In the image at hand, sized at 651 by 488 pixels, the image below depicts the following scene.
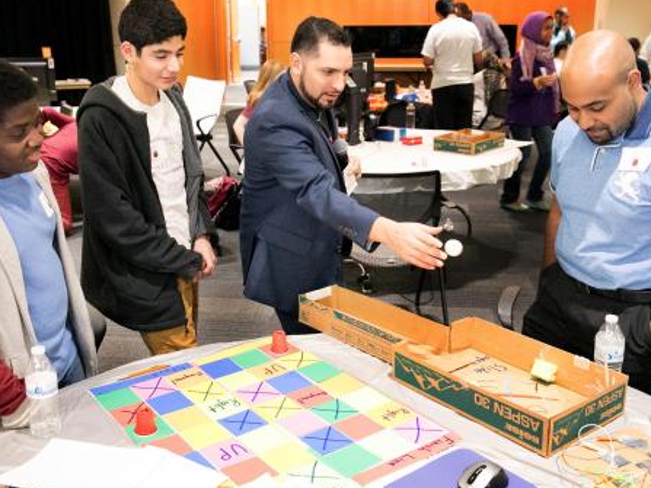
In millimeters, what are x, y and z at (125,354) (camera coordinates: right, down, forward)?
(-1058, 586, 3686)

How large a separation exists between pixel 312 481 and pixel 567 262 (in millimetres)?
1234

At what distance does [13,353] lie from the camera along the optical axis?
1614 mm

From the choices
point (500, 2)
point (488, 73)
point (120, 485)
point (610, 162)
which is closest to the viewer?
point (120, 485)

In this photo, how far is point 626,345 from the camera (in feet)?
6.75

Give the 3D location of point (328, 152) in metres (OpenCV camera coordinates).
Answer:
(0.01, -0.29, 2.18)

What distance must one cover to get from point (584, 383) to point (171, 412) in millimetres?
955

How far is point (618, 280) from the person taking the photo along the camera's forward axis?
2049mm

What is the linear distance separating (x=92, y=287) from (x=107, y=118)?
59 cm

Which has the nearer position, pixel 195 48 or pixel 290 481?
pixel 290 481

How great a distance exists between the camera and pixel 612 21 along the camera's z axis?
1004cm

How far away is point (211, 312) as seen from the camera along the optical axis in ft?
13.9

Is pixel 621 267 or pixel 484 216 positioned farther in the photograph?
pixel 484 216

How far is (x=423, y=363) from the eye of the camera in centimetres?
163

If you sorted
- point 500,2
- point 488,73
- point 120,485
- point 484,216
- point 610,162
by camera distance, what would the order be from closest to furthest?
1. point 120,485
2. point 610,162
3. point 484,216
4. point 488,73
5. point 500,2

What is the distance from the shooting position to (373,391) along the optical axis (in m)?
1.66

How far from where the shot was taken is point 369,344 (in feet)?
6.11

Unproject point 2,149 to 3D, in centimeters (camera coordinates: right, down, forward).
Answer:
(-73, -21, 156)

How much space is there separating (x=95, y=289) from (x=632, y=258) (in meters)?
1.68

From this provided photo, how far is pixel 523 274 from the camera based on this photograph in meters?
4.82

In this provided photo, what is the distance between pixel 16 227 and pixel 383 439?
3.23 ft

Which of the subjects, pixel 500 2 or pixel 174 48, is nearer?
pixel 174 48

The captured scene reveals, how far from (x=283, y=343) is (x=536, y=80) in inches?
182
